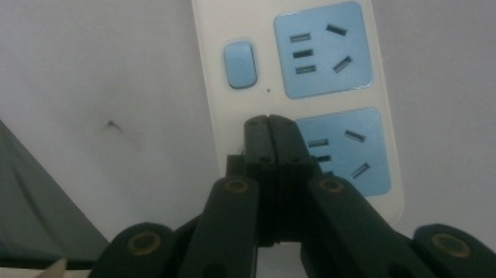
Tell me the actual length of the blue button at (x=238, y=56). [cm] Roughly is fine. 2 centimeters
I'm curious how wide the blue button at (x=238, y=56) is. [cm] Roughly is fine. 1 centimeter
